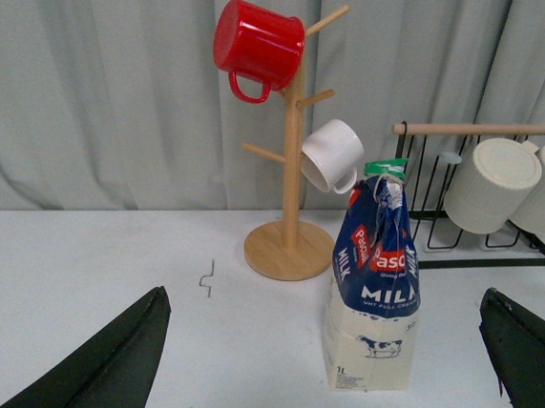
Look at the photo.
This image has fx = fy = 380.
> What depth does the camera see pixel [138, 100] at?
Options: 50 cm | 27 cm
50 cm
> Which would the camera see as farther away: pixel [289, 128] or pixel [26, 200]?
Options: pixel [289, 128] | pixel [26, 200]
pixel [26, 200]
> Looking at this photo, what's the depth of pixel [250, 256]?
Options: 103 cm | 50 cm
50 cm
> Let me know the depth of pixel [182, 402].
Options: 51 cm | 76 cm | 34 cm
34 cm
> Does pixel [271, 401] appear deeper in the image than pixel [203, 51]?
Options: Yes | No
No
